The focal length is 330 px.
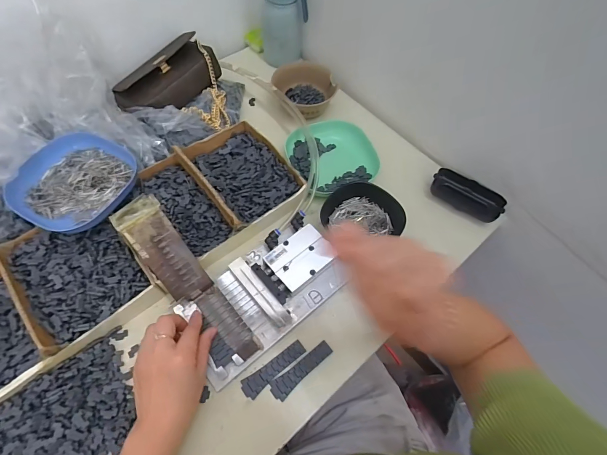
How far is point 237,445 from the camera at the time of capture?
361 mm

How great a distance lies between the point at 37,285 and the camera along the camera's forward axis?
0.39 metres

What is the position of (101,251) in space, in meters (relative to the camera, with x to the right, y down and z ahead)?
(-0.260, 0.031, 0.422)

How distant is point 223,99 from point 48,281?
1.203 ft

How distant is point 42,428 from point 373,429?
0.42 meters

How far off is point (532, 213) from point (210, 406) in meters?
0.44

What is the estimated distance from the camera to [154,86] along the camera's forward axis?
0.52 meters

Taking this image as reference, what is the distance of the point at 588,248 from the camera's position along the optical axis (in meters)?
0.31

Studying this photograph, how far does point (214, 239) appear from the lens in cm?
44.7

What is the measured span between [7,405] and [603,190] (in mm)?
581

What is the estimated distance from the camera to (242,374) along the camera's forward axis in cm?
39.3

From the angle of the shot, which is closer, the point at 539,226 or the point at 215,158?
the point at 539,226

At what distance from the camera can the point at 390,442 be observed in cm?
48.9

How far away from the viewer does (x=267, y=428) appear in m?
0.37

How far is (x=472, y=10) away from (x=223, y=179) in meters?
0.40

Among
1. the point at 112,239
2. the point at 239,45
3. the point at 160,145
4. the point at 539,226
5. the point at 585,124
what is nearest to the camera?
the point at 585,124

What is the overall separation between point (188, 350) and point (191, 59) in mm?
456

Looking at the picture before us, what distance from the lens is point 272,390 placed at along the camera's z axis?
386mm

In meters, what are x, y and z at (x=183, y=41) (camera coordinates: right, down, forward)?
(-0.196, -0.305, 0.534)

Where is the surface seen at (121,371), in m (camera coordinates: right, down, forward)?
(-0.215, 0.170, 0.386)

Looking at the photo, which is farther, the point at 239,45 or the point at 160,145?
the point at 239,45

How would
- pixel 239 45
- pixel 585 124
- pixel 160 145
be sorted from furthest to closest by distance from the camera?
pixel 239 45, pixel 160 145, pixel 585 124
